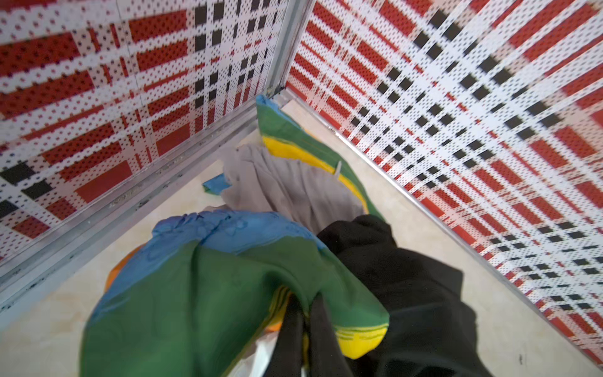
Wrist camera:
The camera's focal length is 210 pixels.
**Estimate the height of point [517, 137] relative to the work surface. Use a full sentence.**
Relative to the work surface, the height of point [517, 137] is 222 millimeters.

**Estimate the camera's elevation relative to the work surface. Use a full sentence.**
The camera is 336 millimeters above the work surface.

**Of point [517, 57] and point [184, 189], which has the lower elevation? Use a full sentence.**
The one that's lower is point [184, 189].

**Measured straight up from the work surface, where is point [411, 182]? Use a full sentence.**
Measured up from the work surface, point [411, 182] is at 0 millimeters.

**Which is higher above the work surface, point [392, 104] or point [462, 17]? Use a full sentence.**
The one that's higher is point [462, 17].

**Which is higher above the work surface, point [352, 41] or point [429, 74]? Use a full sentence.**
The one that's higher is point [429, 74].

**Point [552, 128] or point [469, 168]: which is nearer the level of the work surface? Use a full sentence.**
Of point [552, 128] and point [469, 168], point [469, 168] is lower.

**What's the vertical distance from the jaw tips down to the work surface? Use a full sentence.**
The fingertips are 238 millimeters off the work surface.

